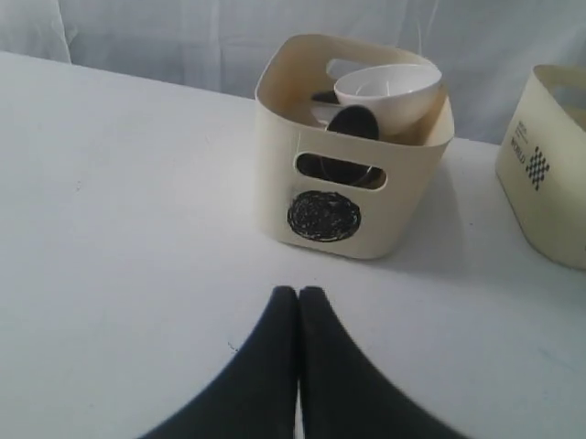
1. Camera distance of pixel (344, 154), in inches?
Estimated at 14.3in.
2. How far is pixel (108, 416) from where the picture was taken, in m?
0.295m or so.
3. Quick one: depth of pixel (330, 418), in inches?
Around 2.5in.
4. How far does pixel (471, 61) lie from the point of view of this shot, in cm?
70.4cm or so.
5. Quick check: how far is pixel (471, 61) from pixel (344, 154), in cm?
Just about 45.0cm.
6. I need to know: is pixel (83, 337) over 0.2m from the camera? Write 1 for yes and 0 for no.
1
